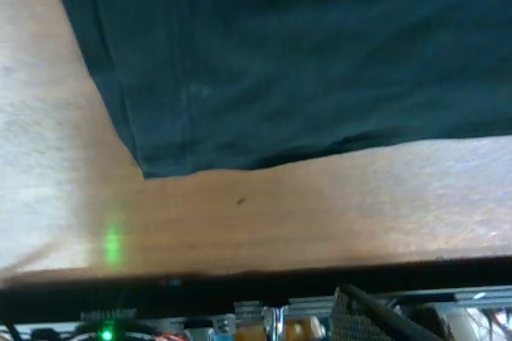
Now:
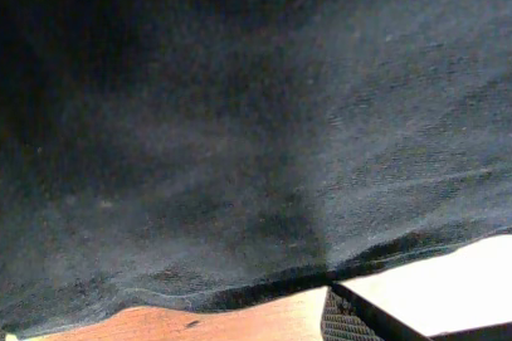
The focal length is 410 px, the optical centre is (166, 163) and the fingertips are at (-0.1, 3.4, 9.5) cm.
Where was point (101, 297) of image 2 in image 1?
[193, 155]
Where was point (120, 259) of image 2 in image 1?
[207, 132]
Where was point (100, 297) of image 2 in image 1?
[192, 155]
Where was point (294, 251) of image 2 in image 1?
[298, 135]
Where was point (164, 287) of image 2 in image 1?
[227, 152]
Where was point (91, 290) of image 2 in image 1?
[188, 149]
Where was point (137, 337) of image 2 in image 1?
[205, 204]
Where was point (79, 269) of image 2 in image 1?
[186, 134]
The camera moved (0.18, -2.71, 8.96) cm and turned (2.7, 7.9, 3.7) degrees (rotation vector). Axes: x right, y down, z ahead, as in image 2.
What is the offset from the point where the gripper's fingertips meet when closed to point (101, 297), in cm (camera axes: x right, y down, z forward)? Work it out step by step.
Match in image 1: (193, 155)
Lens distortion: small
Corrected for the turn = (193, 155) rotated by (-2.7, -7.9, -3.7) degrees = (136, 174)
Disparity in y = 174 - 297 = -123 px
Pixels from centre = 174 - 163 = 11 px
Depth = (focal length × move down - pixels from centre × move ahead) / disparity = (410 × (-2.71) - 11 × 8.96) / (-123) = (-1111.1 - 98.56) / (-123) = -1209.66 / (-123) = 9.8 cm
Right of the camera = (x - centre x) × depth / focal length = (101 - 166) × 9.8 / 410 = -1.6 cm
Down from the camera = (y - centre y) × depth / focal length = (297 - 163) × 9.8 / 410 = 3.2 cm
From the fingertips = (right, down, depth) - fingertips = (-1.6, 3.2, 9.8) - (-0.1, 3.4, 9.5) = (-1.5, -0.2, 0.3) cm
Is that point where the fingertips would close? yes
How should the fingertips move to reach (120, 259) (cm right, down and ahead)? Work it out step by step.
Match in image 1: (207, 132)
Lens distortion: small
Corrected for the turn = (207, 132) rotated by (-2.7, -7.9, -3.7) degrees = (149, 151)
Disparity in y = 151 - 259 = -108 px
Pixels from centre = 151 - 163 = -12 px
Depth = (focal length × move down - pixels from centre × move ahead) / disparity = (410 × (-2.71) - (-12) × 8.96) / (-108) = (-1111.1 - (-107.52)) / (-108) = -1003.58 / (-108) = 9.3 cm
Right of the camera = (x - centre x) × depth / focal length = (120 - 166) × 9.3 / 410 = -1.0 cm
Down from the camera = (y - centre y) × depth / focal length = (259 - 163) × 9.3 / 410 = 2.2 cm
From the fingertips = (right, down, depth) - fingertips = (-1.0, 2.2, 9.3) - (-0.1, 3.4, 9.5) = (-0.9, -1.2, -0.2) cm
Is that point where the fingertips would close? maybe
